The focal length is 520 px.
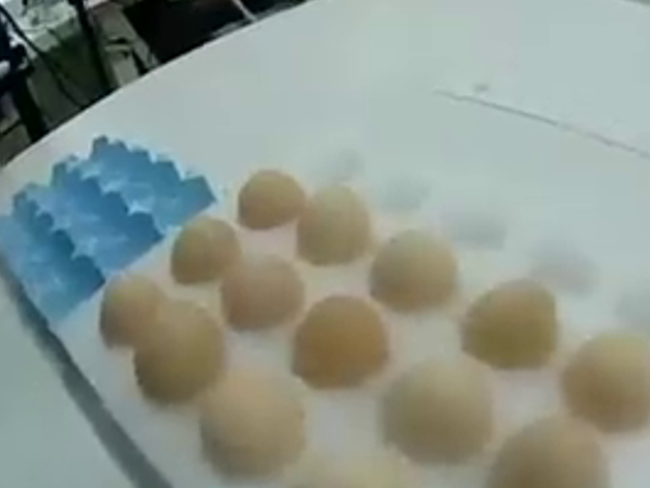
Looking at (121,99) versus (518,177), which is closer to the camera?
(518,177)

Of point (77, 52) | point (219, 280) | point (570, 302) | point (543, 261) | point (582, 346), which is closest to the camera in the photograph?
point (582, 346)

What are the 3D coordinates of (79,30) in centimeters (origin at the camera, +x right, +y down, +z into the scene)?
(-100.8, -89.5, 180.9)

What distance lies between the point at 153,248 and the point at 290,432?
0.549ft

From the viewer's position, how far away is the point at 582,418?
0.17 meters

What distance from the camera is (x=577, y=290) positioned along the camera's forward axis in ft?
0.73

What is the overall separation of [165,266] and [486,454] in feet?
0.67

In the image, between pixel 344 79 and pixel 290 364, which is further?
pixel 344 79

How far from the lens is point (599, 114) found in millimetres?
420

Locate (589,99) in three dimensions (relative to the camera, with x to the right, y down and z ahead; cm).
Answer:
(24.9, -15.2, 44.4)

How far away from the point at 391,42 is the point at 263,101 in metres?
0.20

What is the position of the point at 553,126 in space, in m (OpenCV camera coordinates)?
(0.191, -0.108, 0.408)

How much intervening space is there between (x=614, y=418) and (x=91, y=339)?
0.831 ft

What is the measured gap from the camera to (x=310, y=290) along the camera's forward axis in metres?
0.25

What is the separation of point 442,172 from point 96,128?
44.9 cm

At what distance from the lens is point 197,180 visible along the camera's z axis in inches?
14.33

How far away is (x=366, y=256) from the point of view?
0.26 meters

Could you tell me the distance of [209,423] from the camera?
7.52 inches

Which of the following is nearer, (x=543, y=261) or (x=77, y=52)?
(x=543, y=261)

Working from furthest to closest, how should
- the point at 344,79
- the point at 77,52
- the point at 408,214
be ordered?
the point at 77,52 → the point at 344,79 → the point at 408,214

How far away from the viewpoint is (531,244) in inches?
10.05

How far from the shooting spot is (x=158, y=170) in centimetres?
39.2

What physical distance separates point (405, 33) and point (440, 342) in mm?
557
